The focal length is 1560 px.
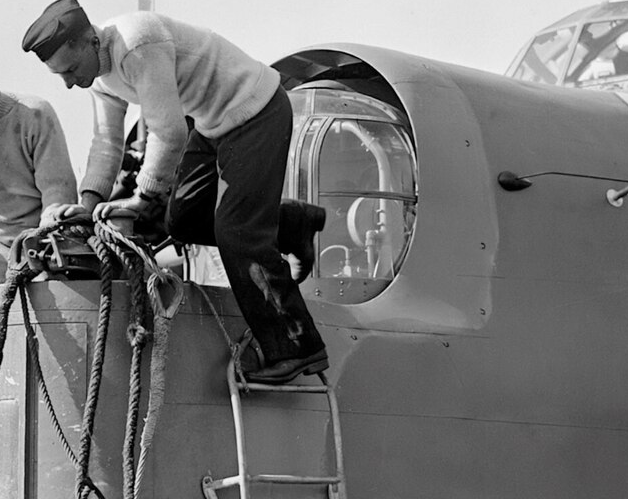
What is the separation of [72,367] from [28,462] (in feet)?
1.24

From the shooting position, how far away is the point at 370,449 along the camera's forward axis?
601 centimetres

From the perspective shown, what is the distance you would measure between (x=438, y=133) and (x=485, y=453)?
139 centimetres

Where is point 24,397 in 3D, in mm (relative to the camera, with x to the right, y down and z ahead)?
(-1055, 539, 5628)

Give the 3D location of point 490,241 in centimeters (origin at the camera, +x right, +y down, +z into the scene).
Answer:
(75, -3, 666)

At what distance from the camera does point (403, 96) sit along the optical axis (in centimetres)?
673

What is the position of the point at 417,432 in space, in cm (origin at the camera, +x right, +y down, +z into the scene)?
(41, 72, 615)

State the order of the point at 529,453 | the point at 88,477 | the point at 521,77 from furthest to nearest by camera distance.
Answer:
the point at 521,77
the point at 529,453
the point at 88,477

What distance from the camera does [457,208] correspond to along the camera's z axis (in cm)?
664

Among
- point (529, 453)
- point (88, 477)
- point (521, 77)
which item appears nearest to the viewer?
point (88, 477)

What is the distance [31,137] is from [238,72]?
1.31 metres

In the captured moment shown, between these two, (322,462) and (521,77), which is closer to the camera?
(322,462)

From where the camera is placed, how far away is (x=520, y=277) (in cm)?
668

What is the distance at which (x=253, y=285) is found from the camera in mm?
5615

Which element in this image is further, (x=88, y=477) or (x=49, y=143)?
(x=49, y=143)

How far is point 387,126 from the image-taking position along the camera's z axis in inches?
274

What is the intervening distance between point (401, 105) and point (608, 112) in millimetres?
1104

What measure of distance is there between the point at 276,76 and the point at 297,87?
1.24m

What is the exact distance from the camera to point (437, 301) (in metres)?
6.44

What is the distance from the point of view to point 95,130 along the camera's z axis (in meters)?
6.23

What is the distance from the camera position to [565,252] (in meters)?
6.85

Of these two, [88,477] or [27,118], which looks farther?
[27,118]

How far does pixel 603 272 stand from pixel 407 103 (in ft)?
3.80
